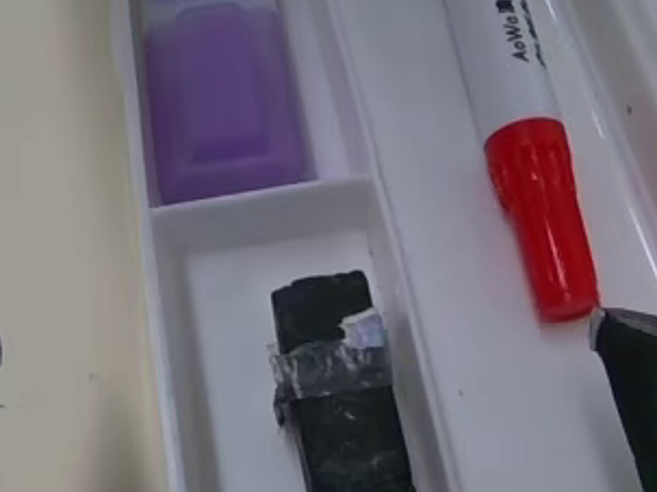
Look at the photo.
- What's the spatial distance between the spot at pixel <55, 204> and the purple highlighter at pixel <209, 11>, in inches? Number only.
= 1.8
- The red marker at pixel <488, 20> and the spot at pixel <280, 475>: distance, in inches? Number only.
= 3.5
- What's the range from the camera to the purple highlighter at pixel <209, 11>, in inches? Number only.
= 6.1
- Tell me how far it is between the spot at pixel <556, 230> and the spot at pixel <428, 365>. [inches] Number only.
= 1.2
- What's the range from the camera to the red marker at pixel <488, 20>, in inches? Number only.
= 6.3
- Give me the depth of the spot at pixel <280, 475>. [inches] Number only.
= 5.3
- depth of the spot at pixel <508, 135>
[inches] Number only.
= 5.9
